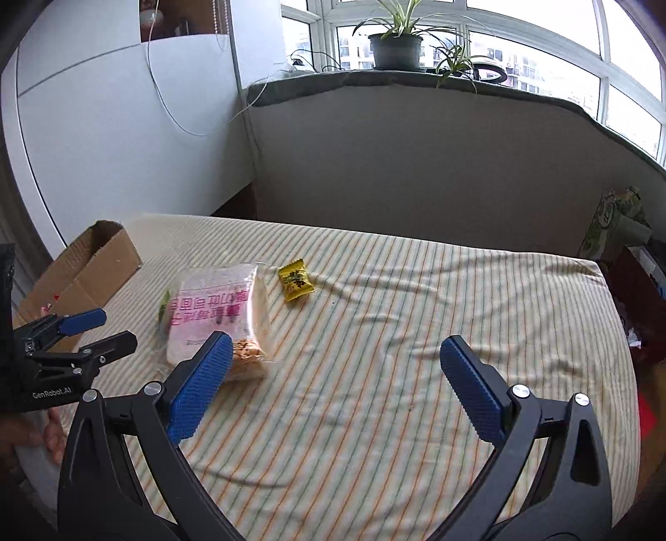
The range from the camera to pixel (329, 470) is 12 centimeters.
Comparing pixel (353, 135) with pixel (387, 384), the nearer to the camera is pixel (387, 384).
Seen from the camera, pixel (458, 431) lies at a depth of 13 centimeters.
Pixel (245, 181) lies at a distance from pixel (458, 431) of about 84 centimeters.
